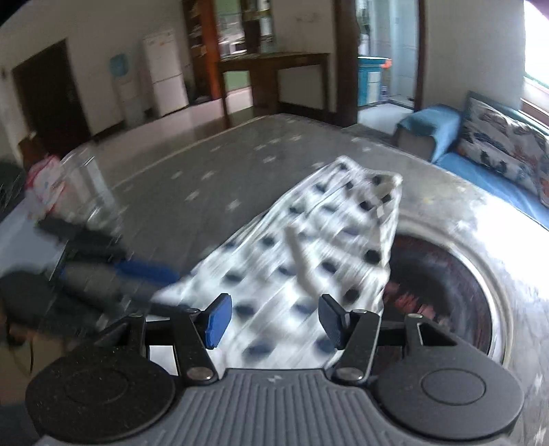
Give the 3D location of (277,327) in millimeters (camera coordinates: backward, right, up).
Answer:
(-225, 3, -80)

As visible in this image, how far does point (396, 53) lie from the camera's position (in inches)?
113.24

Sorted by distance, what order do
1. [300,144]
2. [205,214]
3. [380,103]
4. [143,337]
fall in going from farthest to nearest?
1. [380,103]
2. [300,144]
3. [205,214]
4. [143,337]

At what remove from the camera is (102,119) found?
122.36 inches

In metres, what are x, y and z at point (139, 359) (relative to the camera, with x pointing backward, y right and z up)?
(-0.057, -0.037, -0.032)

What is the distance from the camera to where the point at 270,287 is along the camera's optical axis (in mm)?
262

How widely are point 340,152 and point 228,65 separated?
6.933 feet

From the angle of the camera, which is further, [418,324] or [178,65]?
[178,65]

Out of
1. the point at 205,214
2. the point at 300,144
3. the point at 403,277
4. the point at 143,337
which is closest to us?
the point at 143,337

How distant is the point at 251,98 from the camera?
3005mm

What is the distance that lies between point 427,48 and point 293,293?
6.774 feet

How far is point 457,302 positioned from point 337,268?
0.155m

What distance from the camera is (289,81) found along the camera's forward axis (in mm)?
2363

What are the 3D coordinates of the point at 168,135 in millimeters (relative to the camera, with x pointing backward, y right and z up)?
(-2919, -1368, 1350)

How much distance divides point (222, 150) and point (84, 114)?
13.505 feet

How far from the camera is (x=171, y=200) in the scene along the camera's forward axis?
42.8 cm

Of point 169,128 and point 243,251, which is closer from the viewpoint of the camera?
point 243,251

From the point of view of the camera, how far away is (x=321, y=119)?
241.5 cm

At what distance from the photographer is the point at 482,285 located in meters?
0.244

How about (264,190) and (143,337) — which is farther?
(264,190)

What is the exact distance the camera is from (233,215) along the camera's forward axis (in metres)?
0.377

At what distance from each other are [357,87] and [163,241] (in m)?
2.517

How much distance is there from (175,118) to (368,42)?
10.454ft
